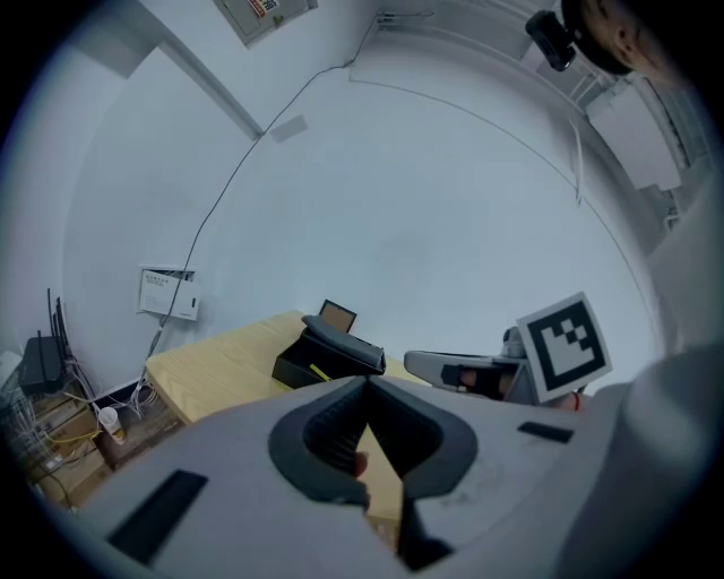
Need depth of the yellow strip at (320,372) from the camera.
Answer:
about 38.9 cm
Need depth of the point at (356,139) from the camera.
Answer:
about 67.4 cm
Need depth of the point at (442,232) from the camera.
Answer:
about 66.8 cm
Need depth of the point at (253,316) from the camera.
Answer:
about 75.6 cm
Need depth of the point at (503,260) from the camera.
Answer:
about 64.0 cm
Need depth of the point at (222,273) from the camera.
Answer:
about 75.5 cm
